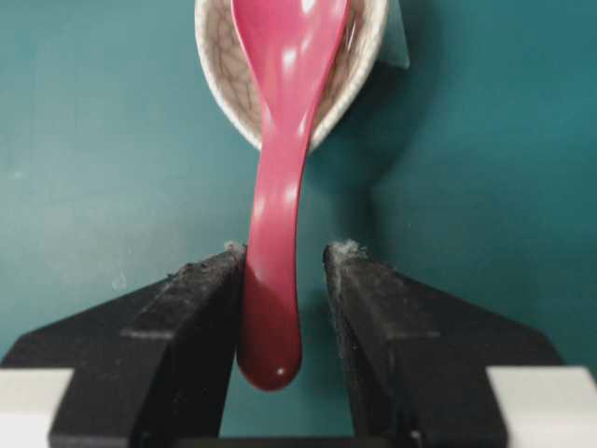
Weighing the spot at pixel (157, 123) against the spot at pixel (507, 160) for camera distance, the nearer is the spot at pixel (507, 160).
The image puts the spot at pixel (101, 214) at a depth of 220 mm.
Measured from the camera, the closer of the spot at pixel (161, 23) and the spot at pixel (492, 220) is the spot at pixel (492, 220).
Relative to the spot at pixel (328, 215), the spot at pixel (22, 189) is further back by 33 mm.
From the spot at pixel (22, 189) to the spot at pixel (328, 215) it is 120 mm.
